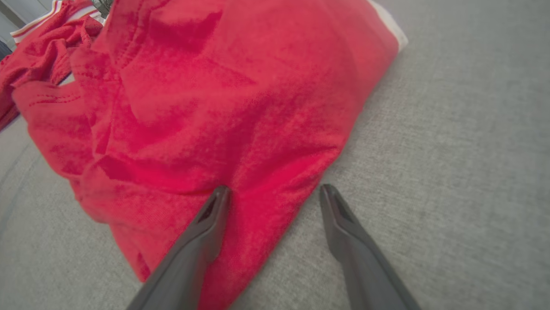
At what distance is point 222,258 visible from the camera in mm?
91

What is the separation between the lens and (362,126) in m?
0.110

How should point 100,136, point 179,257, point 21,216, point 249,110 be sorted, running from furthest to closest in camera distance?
point 21,216 → point 100,136 → point 249,110 → point 179,257

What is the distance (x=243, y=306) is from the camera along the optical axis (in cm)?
8.4

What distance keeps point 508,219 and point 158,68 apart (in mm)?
156

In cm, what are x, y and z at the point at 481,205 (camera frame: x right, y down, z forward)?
(7.1, 1.7, 7.6)

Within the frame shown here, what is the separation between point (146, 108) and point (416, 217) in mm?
122

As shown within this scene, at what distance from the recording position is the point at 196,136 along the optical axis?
0.096m

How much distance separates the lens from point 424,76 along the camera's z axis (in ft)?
0.380

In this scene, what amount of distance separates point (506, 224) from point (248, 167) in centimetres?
9.4

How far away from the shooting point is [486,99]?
0.098 metres

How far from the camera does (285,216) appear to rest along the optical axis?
9.3 cm

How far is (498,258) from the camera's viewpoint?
0.066 metres

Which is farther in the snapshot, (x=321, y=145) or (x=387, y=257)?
(x=321, y=145)

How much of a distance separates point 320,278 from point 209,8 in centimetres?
12.9

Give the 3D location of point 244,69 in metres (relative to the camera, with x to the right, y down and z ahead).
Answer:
(-0.013, -0.036, 0.098)

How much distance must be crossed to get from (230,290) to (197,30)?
11.8 cm

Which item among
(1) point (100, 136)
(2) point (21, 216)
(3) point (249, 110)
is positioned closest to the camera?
(3) point (249, 110)

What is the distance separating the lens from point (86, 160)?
0.376ft

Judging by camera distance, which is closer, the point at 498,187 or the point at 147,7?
the point at 498,187

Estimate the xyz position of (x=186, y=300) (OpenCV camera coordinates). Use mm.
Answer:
(-25, 41, 61)

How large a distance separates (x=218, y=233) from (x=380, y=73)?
102 mm
